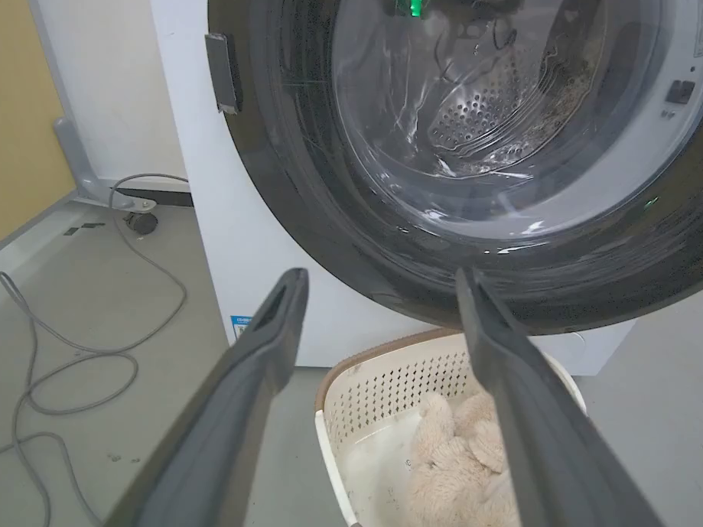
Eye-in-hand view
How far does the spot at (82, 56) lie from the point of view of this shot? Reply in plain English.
Around 871 mm.
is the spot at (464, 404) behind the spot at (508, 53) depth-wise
Yep.
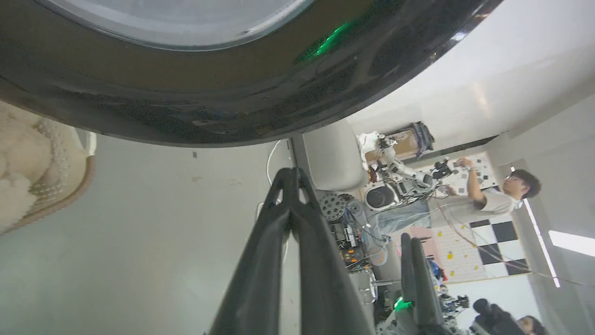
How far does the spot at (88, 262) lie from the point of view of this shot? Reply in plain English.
Around 410 mm.
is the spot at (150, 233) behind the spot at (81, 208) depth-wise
Yep.
